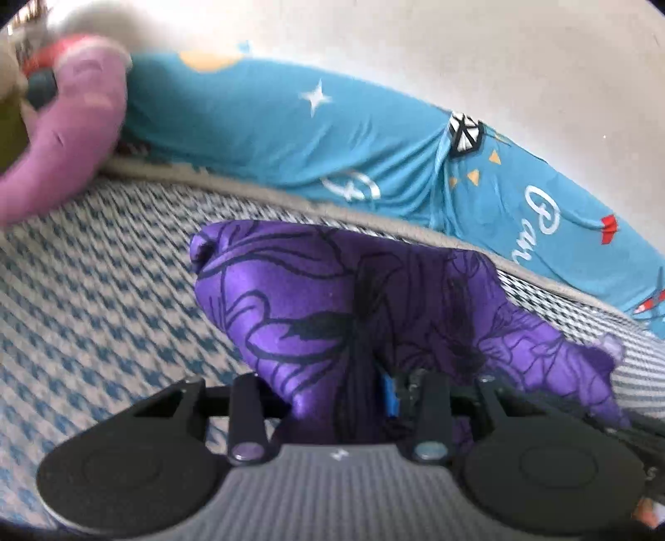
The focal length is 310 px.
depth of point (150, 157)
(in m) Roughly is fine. roughly 0.36 m
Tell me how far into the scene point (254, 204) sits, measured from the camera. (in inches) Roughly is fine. roughly 14 in
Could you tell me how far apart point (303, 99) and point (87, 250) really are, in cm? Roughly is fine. roughly 31 cm
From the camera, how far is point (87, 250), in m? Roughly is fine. roughly 0.23 m
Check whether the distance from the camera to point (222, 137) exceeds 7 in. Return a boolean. true
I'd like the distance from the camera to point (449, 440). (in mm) roughly 60 mm
